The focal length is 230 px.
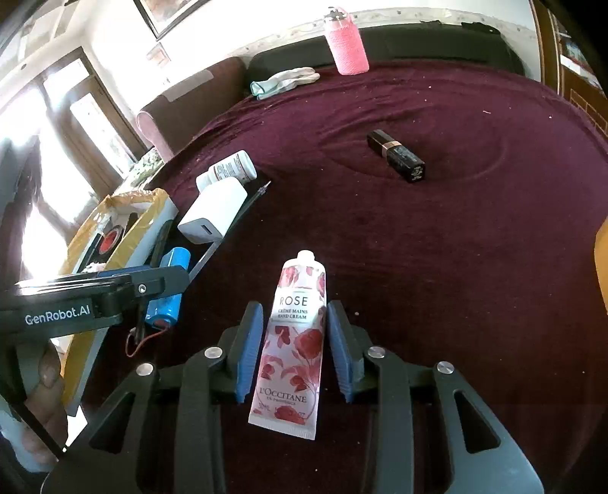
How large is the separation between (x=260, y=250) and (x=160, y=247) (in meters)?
0.115

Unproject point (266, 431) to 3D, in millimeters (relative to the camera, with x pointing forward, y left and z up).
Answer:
(95, 13, -95)

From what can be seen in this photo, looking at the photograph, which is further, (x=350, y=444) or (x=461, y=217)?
(x=461, y=217)

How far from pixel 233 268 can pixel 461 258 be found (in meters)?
0.158

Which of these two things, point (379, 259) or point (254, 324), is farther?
point (379, 259)

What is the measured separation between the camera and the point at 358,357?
0.074 m

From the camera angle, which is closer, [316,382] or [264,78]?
[316,382]

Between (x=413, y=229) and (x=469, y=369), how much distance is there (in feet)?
0.307

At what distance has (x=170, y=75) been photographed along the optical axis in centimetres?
162.4

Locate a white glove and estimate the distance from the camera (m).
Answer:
(285, 81), 0.451 m

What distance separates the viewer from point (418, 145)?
186 mm

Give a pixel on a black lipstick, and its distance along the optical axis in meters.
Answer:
[397, 155], 0.164 meters

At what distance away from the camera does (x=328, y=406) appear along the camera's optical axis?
0.313 ft

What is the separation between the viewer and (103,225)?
295 millimetres

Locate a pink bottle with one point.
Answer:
(348,41)

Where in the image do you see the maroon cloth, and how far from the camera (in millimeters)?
[456,266], 113 millimeters

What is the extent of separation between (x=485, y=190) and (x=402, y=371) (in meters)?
0.155

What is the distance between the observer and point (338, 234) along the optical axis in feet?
0.517

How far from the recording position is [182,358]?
13.7 cm

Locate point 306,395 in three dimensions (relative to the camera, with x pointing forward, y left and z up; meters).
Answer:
(0.089, -0.006, -0.063)

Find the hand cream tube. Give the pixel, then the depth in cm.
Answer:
(294, 342), 10.4 cm

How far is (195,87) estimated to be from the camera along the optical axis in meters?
1.113
